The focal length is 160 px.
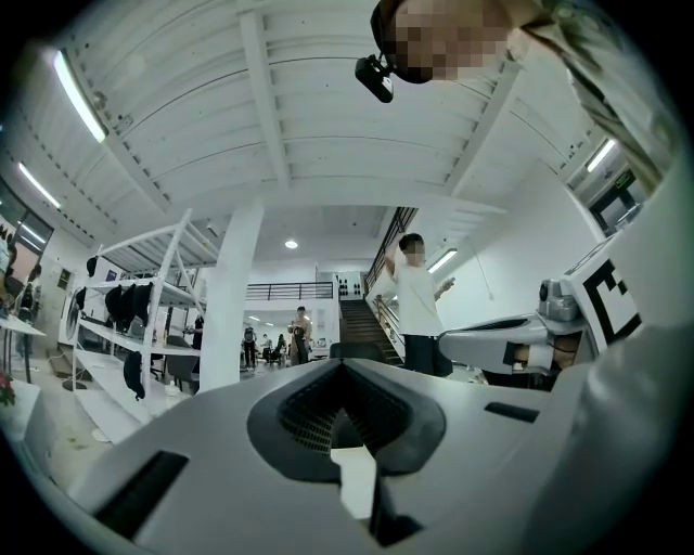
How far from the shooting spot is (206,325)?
1017mm

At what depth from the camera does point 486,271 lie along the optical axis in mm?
2497

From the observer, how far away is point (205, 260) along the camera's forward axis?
1.285 meters

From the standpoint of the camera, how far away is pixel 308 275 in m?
4.392

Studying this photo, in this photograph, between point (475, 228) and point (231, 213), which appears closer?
point (231, 213)

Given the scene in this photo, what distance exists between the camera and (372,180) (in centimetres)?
173.2

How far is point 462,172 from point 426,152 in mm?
557

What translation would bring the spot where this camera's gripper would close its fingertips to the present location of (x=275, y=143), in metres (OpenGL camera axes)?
(-0.609, 1.233, -1.026)

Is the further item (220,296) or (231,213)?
(231,213)

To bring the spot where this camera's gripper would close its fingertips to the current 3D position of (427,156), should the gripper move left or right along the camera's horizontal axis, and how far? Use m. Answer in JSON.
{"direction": "right", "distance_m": 0.880}

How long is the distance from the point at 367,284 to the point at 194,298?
13.031ft

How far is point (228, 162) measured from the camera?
4.428 ft

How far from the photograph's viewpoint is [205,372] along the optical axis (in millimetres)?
876

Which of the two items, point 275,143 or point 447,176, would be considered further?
point 447,176

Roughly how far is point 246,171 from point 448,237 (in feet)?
10.538

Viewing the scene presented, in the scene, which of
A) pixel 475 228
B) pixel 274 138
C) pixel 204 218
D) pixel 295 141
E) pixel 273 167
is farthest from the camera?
pixel 475 228

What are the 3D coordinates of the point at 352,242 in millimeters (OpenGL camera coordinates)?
(188, 804, -3644)

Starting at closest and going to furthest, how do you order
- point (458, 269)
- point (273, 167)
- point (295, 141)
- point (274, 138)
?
point (274, 138) < point (295, 141) < point (273, 167) < point (458, 269)

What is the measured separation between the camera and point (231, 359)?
1.067 meters

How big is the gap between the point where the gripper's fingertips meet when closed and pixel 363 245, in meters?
3.669

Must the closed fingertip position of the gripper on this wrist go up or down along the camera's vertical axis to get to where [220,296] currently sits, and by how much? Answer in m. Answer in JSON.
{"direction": "down", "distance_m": 0.098}

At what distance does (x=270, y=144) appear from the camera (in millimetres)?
1216

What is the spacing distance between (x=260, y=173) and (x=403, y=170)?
63.66 inches

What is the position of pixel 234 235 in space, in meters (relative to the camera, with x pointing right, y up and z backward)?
(-1.052, 0.404, -1.375)

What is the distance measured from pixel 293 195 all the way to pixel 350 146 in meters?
0.805

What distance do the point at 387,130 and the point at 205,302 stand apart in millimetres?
2252

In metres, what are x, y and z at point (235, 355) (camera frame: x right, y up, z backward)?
(-0.887, -0.632, -1.121)
